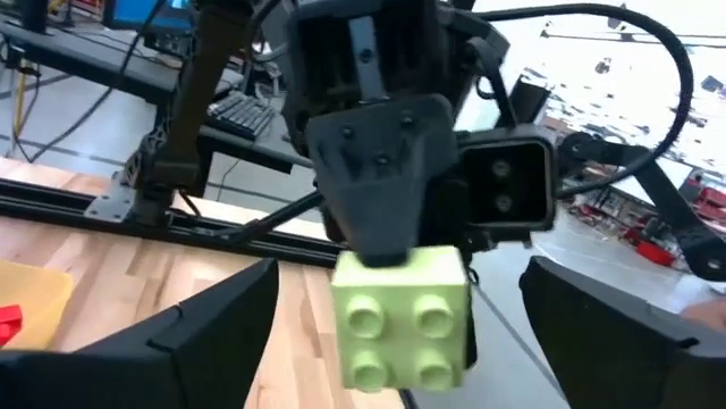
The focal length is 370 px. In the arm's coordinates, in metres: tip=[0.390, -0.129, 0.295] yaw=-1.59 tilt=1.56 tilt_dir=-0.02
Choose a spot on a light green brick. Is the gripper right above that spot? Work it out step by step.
Light green brick: pixel (402, 306)
Spot straight below the gripper: (400, 272)
Gap right in the image ≈ -0.002 m
Gap up in the image ≈ -0.018 m
Image right, in the arm's axes = (cos(yaw), sin(yaw)) = (cos(-1.59), sin(-1.59)) = (-0.019, -1.000)
Image up, in the arm's axes = (-sin(yaw), cos(yaw)) = (1.000, -0.019)
Move = gap right × image right + gap up × image up = -0.002 × (-0.019, -1.000) + (-0.018) × (1.000, -0.019) = (-0.018, 0.002) m
Target = tip + move = (0.390, -0.129) + (-0.018, 0.002) = (0.372, -0.127) m
Length of the move = √((-0.018)² + 0.002²) = 0.018 m
Lined up (within 0.02 m)? 0.018 < 0.02, so yes
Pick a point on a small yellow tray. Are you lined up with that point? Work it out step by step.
Small yellow tray: pixel (36, 289)
Spot straight below the gripper: (400, 272)
Gap right in the image ≈ -0.273 m
Gap up in the image ≈ 0.228 m, ignoring height (the point only appears below the landing spot because of the viewpoint)
Image right, in the arm's axes = (cos(yaw), sin(yaw)) = (cos(-1.59), sin(-1.59)) = (-0.019, -1.000)
Image up, in the arm's axes = (-sin(yaw), cos(yaw)) = (1.000, -0.019)
Move = gap right × image right + gap up × image up = -0.273 × (-0.019, -1.000) + 0.228 × (1.000, -0.019) = (0.233, 0.269) m
Target = tip + move = (0.390, -0.129) + (0.233, 0.269) = (0.623, 0.140) m
Length of the move = √(0.233² + 0.269²) = 0.356 m
Lined up (within 0.02 m)? 0.356 ≥ 0.02, so no
